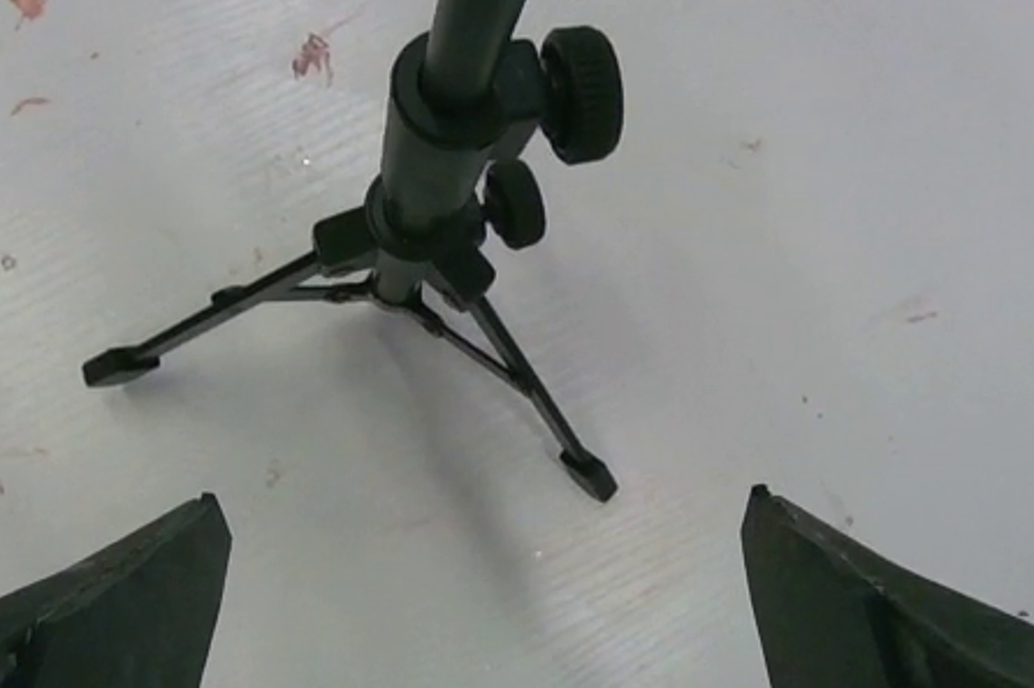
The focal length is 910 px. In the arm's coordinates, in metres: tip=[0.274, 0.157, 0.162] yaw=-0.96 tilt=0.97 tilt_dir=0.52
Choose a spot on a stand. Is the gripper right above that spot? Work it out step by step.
Stand: pixel (476, 91)
Going straight down, the gripper lands at: (440, 504)
Offset right in the picture ≈ -0.003 m
Offset up in the picture ≈ 0.064 m
Picture right, in the arm's axes = (cos(yaw), sin(yaw)) = (cos(-0.96), sin(-0.96)) = (0.574, -0.819)
Picture up, in the arm's axes = (-sin(yaw), cos(yaw)) = (0.819, 0.574)
Move = offset right × picture right + offset up × picture up = -0.003 × (0.574, -0.819) + 0.064 × (0.819, 0.574) = (0.051, 0.039) m
Goal = tip + move = (0.274, 0.157) + (0.051, 0.039) = (0.325, 0.196) m
Distance to move = √(0.051² + 0.039²) = 0.064 m
Lined up (within 0.02 m)? 0.064 ≥ 0.02, so no
